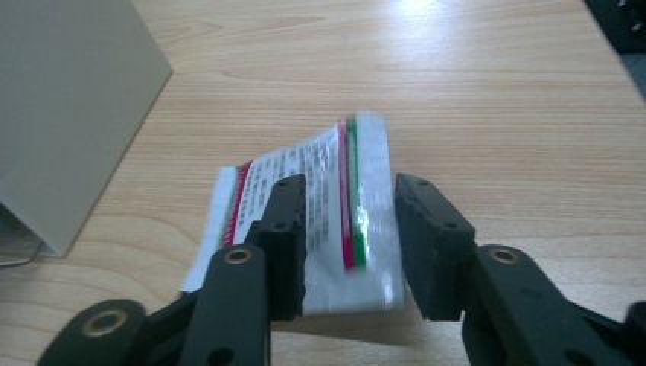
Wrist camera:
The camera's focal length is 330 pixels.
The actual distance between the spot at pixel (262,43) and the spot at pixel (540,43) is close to 15.9 centimeters.
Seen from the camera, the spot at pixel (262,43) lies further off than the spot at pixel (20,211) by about 8.6 centimeters.
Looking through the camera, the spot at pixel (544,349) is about 4.6 centimeters away.
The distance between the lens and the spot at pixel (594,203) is 12.6 centimeters.
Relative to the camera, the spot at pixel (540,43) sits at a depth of 17.4 centimeters.
